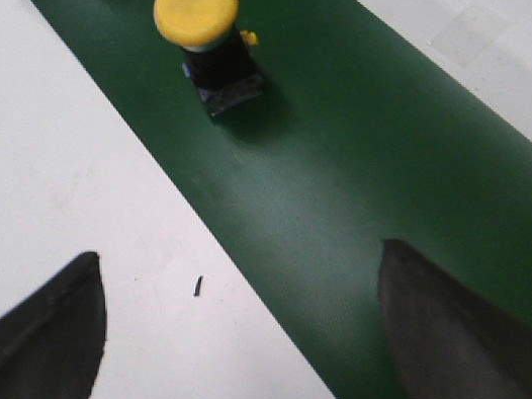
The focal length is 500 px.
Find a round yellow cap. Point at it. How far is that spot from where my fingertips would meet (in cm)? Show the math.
Where the fingertips would meet: at (249, 285), depth ≈ 11.7 cm
Round yellow cap: at (195, 5), depth ≈ 18.3 cm
Ahead = object depth − fingertip depth = 18.3 − 11.7 = 6.6 cm
Right of the fingertips ≈ -1.8 cm
Down from the fingertips ≈ -8.4 cm
Distance = √(ahead² + right² + down²) = √(6.6² + (-1.8)² + (-8.4)²) = 10.8 cm
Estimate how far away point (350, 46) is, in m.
0.278
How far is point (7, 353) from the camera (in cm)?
7.3
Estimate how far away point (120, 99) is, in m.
0.294
